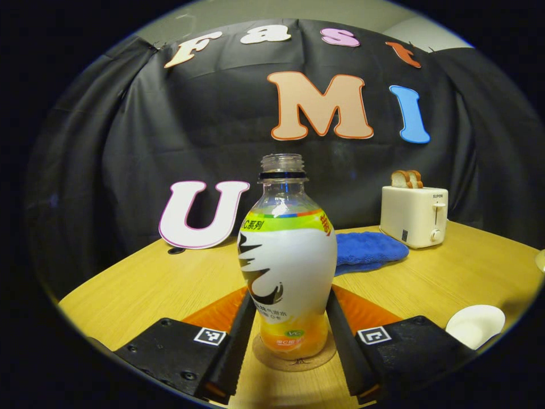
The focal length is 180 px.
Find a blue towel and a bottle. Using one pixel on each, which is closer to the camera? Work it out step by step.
Blue towel: pixel (368, 249), depth ≈ 34.1 cm
Bottle: pixel (288, 240), depth ≈ 8.9 cm
Compare the depths: 8.9 < 34.1
Closer to the camera: bottle
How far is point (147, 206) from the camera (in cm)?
54.5
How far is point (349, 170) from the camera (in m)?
0.621
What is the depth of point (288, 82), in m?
0.532
